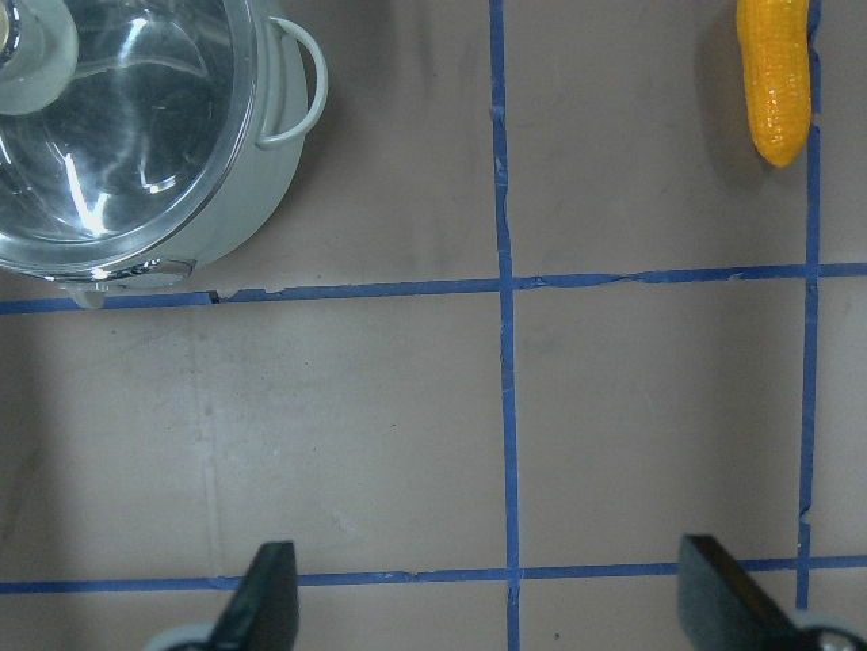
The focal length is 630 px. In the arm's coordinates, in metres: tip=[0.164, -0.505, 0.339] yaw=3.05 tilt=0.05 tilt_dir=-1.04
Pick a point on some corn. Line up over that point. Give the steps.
Corn: at (772, 26)
Where the gripper would land: (466, 377)
Offset right in the image ≈ 0.214 m
Offset up in the image ≈ 0.247 m
Image right, in the arm's axes = (cos(yaw), sin(yaw)) = (cos(3.05), sin(3.05)) = (-0.996, 0.091)
Image up, in the arm's axes = (-sin(yaw), cos(yaw)) = (-0.091, -0.996)
Move = offset right * image right + offset up * image up = 0.214 * (-0.996, 0.091) + 0.247 * (-0.091, -0.996) = (-0.236, -0.227) m
Target = tip + move = (0.164, -0.505) + (-0.236, -0.227) = (-0.072, -0.732) m
Length of the move = sqrt((-0.236)^2 + (-0.227)^2) = 0.327 m
Lined up before moving (within 0.02 m)? 0.327 >= 0.02, so no
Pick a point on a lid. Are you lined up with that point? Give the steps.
Lid: at (115, 159)
Where the gripper would land: (466, 377)
Offset right in the image ≈ -0.219 m
Offset up in the image ≈ 0.156 m
Image right, in the arm's axes = (cos(yaw), sin(yaw)) = (cos(3.05), sin(3.05)) = (-0.996, 0.091)
Image up, in the arm's axes = (-sin(yaw), cos(yaw)) = (-0.091, -0.996)
Move = offset right * image right + offset up * image up = -0.219 * (-0.996, 0.091) + 0.156 * (-0.091, -0.996) = (0.204, -0.175) m
Target = tip + move = (0.164, -0.505) + (0.204, -0.175) = (0.368, -0.680) m
Length of the move = sqrt(0.204^2 + (-0.175)^2) = 0.269 m
Lined up (within 0.02 m)? 0.269 >= 0.02, so no
